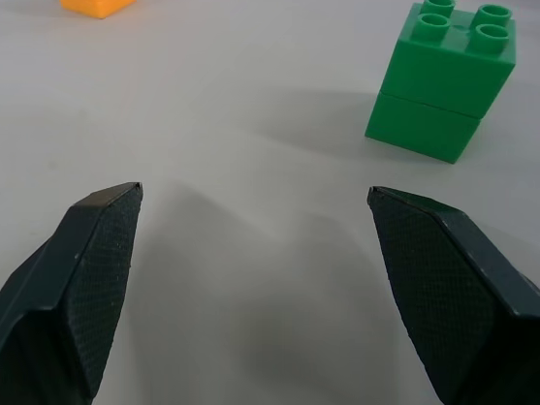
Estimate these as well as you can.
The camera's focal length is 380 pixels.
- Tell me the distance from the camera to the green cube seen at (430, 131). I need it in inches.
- Approx. 5.1 inches
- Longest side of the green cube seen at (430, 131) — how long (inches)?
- Approx. 1.2 inches
